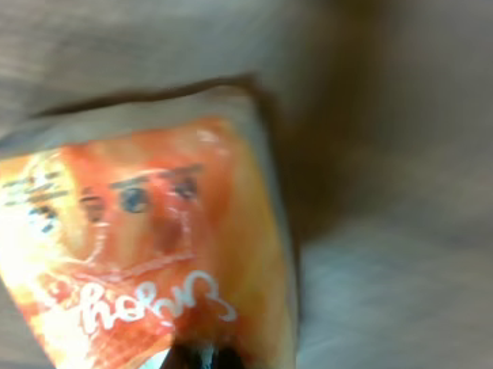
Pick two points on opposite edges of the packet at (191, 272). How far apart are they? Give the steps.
Real span ≈ 6.0 cm
Edges: (16, 304), (291, 255)
Span in pixels = sqrt((291 - 16)^2 + (304 - 255)^2) = 279 px
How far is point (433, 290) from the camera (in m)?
0.10
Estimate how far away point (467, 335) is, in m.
0.10
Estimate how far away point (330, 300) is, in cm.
10.5
